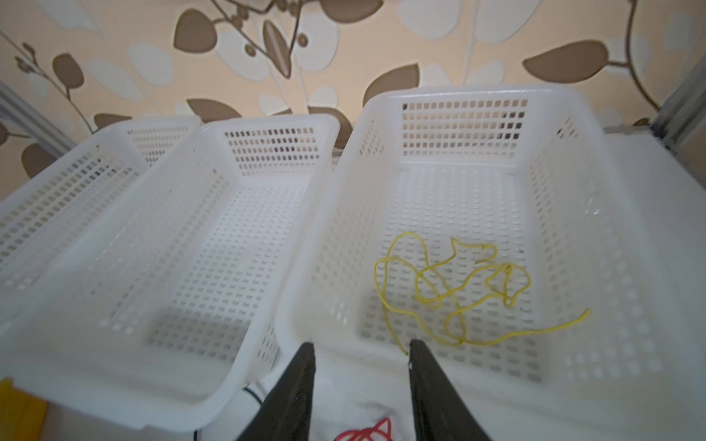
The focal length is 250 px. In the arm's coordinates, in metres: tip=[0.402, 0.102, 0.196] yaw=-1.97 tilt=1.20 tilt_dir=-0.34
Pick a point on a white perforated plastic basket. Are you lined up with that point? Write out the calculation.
White perforated plastic basket: pixel (143, 337)
Spot straight below the gripper: (381, 391)
Offset right in the picture: about -0.306 m
Offset up in the picture: about 0.076 m
Picture right, in the arm's axes = (cos(yaw), sin(yaw)) = (cos(-1.97), sin(-1.97)) = (-0.389, -0.921)
Picture up, in the arm's axes = (-sin(yaw), cos(yaw)) = (0.921, -0.389)
Move = offset right * picture right + offset up * picture up = -0.306 * (-0.389, -0.921) + 0.076 * (0.921, -0.389) = (0.189, 0.252) m
New position = tip + move = (0.402, 0.102) + (0.189, 0.252) = (0.591, 0.354) m
Length of the move = sqrt(0.189^2 + 0.252^2) = 0.315 m
Lined up (within 0.02 m)? 0.315 >= 0.02, so no
